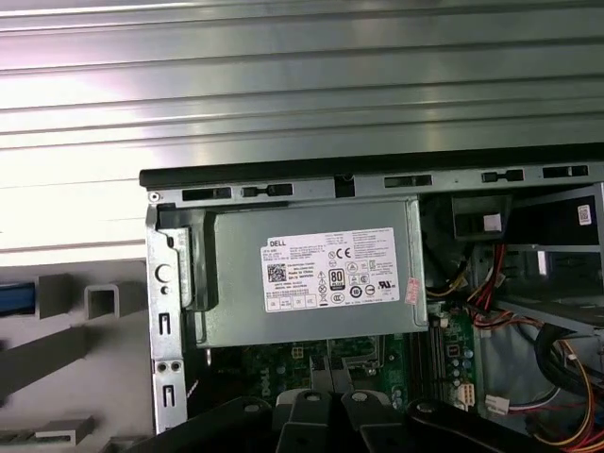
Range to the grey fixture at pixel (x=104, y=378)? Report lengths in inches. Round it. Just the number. 14
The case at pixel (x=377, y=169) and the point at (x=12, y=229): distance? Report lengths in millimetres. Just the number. 369
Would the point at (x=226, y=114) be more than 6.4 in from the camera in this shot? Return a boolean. true
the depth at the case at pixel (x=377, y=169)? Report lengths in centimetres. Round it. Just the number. 21
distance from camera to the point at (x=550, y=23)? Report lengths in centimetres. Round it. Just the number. 39
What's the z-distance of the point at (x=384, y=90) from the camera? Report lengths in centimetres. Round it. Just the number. 38
